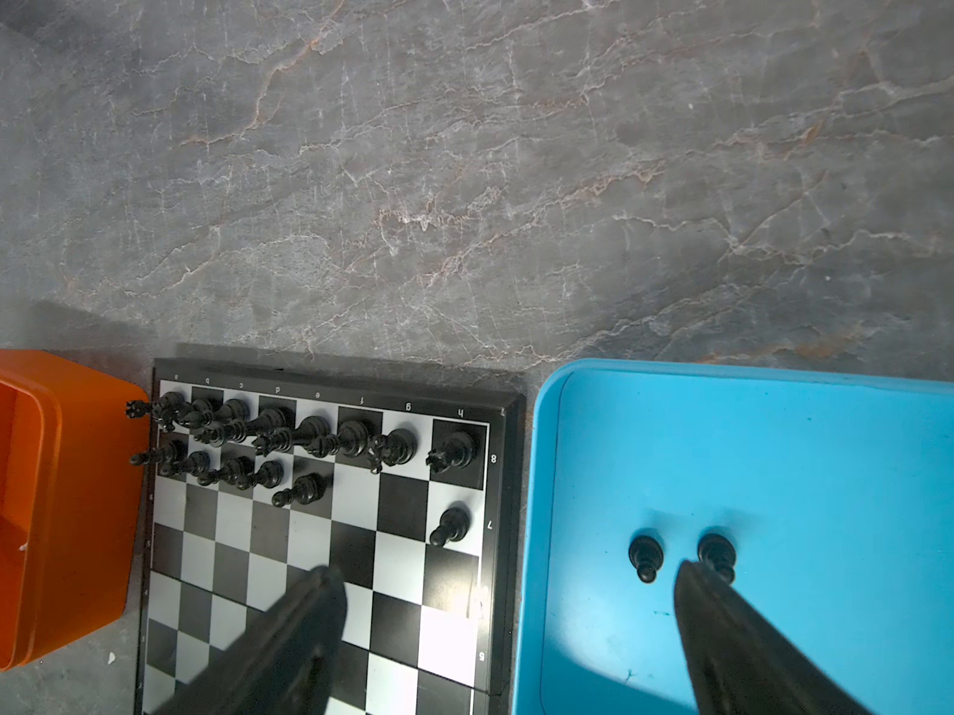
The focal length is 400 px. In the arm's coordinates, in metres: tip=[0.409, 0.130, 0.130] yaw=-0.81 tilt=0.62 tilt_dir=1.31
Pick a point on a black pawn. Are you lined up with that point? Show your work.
Black pawn: pixel (455, 525)
Spot straight below the gripper: (582, 472)
Gap right in the picture ≈ -0.060 m
Gap up in the picture ≈ -0.023 m
Picture right, in the arm's axes = (cos(yaw), sin(yaw)) = (cos(-0.81), sin(-0.81)) = (0.689, -0.724)
Picture up, in the arm's axes = (-sin(yaw), cos(yaw)) = (0.724, 0.689)
Move = gap right × picture right + gap up × picture up = -0.060 × (0.689, -0.724) + (-0.023) × (0.724, 0.689) = (-0.058, 0.028) m
Target = tip + move = (0.409, 0.130) + (-0.058, 0.028) = (0.351, 0.158) m
Distance to move = √((-0.058)² + 0.028²) = 0.064 m
Lined up (within 0.02 m)? 0.064 ≥ 0.02, so no
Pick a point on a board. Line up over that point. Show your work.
Board: pixel (427, 639)
Spot straight below the gripper: (582, 472)
Gap right in the picture ≈ -0.081 m
Gap up in the picture ≈ -0.085 m
Picture right, in the arm's axes = (cos(yaw), sin(yaw)) = (cos(-0.81), sin(-0.81)) = (0.689, -0.724)
Picture up, in the arm's axes = (-sin(yaw), cos(yaw)) = (0.724, 0.689)
Move = gap right × picture right + gap up × picture up = -0.081 × (0.689, -0.724) + (-0.085) × (0.724, 0.689) = (-0.117, 0.000) m
Target = tip + move = (0.409, 0.130) + (-0.117, 0.000) = (0.292, 0.130) m
Distance to move = √((-0.117)² + 0.000²) = 0.117 m
Lined up before moving (within 0.02 m)? 0.117 ≥ 0.02, so no
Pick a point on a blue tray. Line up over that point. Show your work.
Blue tray: pixel (900, 500)
Spot straight below the gripper: (582, 472)
Gap right in the picture ≈ 0.127 m
Gap up in the picture ≈ -0.001 m
Picture right, in the arm's axes = (cos(yaw), sin(yaw)) = (cos(-0.81), sin(-0.81)) = (0.689, -0.724)
Picture up, in the arm's axes = (-sin(yaw), cos(yaw)) = (0.724, 0.689)
Move = gap right × picture right + gap up × picture up = 0.127 × (0.689, -0.724) + (-0.001) × (0.724, 0.689) = (0.087, -0.093) m
Target = tip + move = (0.409, 0.130) + (0.087, -0.093) = (0.496, 0.037) m
Distance to move = √(0.087² + (-0.093)²) = 0.127 m
Lined up before moving (within 0.02 m)? 0.127 ≥ 0.02, so no
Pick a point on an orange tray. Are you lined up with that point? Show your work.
Orange tray: pixel (45, 487)
Spot straight below the gripper: (582, 472)
Gap right in the picture ≈ -0.342 m
Gap up in the picture ≈ -0.021 m
Picture right, in the arm's axes = (cos(yaw), sin(yaw)) = (cos(-0.81), sin(-0.81)) = (0.689, -0.724)
Picture up, in the arm's axes = (-sin(yaw), cos(yaw)) = (0.724, 0.689)
Move = gap right × picture right + gap up × picture up = -0.342 × (0.689, -0.724) + (-0.021) × (0.724, 0.689) = (-0.251, 0.233) m
Target = tip + move = (0.409, 0.130) + (-0.251, 0.233) = (0.158, 0.363) m
Distance to move = √((-0.251)² + 0.233²) = 0.342 m
Lined up (within 0.02 m)? 0.342 ≥ 0.02, so no
